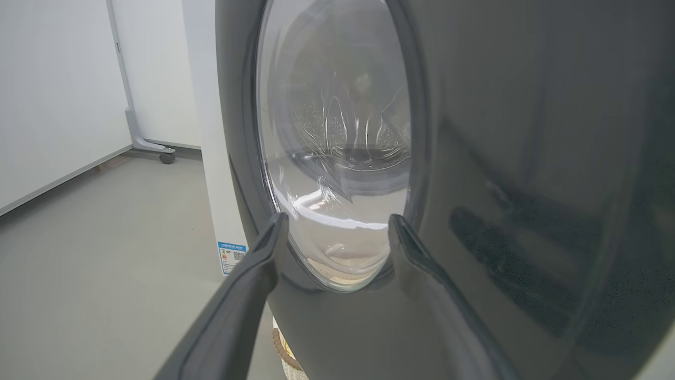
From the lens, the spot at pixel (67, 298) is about 22.2 in away.
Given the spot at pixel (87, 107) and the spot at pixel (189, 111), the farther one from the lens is the spot at pixel (189, 111).
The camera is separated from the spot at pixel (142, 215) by 33.5 in.
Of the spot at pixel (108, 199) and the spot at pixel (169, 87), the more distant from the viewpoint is the spot at pixel (169, 87).
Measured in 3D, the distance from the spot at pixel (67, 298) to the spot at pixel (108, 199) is 18.2 in.
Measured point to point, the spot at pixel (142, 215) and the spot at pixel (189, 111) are 20.3 in apart.
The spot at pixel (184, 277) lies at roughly 25.8 in from the camera.
